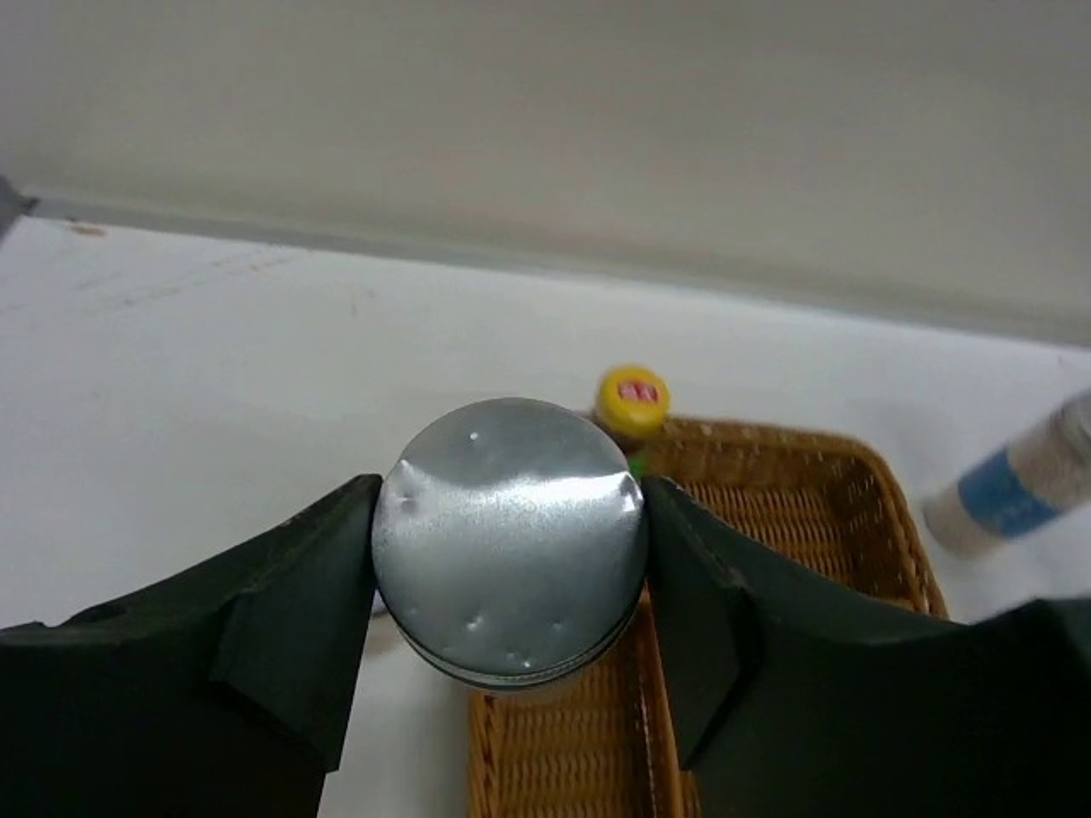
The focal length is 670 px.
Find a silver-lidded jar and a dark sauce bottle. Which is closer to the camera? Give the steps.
Silver-lidded jar: pixel (507, 539), depth ~ 13.7 cm
Dark sauce bottle: pixel (633, 399), depth ~ 29.5 cm
Compare the depths: 13.7 < 29.5
Closer to the camera: silver-lidded jar
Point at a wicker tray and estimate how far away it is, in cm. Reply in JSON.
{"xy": [802, 495], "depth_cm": 50.2}
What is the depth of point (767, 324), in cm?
62.2
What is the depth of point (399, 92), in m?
0.497
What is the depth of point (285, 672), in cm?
9.5
